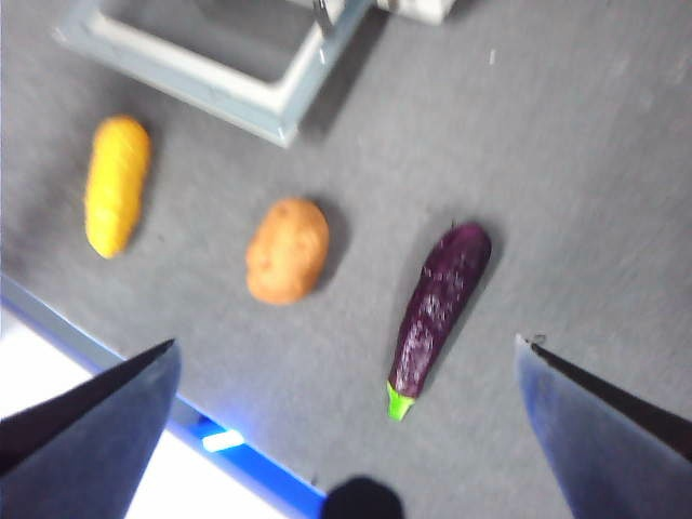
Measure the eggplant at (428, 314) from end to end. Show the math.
Real size ≈ 14.4 cm
Edges: (391, 386), (477, 224)
Size in the image = √((477 - 391)² + (386 - 224)²) = 183 px
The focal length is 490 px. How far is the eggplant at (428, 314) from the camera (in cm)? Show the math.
Depth = focal length × real size / size in the image = 490 × 14.4 / 183 = 38.6 cm
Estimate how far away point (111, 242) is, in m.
0.452
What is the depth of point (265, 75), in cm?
47.2
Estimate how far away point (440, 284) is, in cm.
37.5
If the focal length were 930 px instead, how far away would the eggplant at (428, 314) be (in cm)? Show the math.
Depth = focal length × real size / size in the image = 930 × 14.4 / 183 = 73.2 cm
